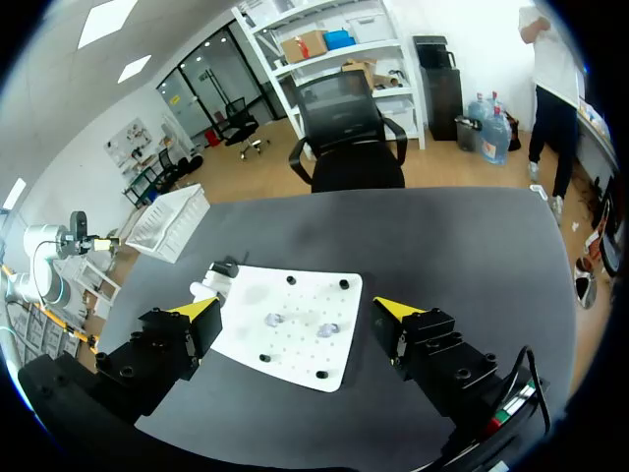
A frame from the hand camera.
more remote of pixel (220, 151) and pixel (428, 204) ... Pixel (220, 151).
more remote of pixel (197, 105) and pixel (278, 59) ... Pixel (197, 105).
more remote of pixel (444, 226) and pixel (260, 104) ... Pixel (260, 104).
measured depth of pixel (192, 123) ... 366 cm.
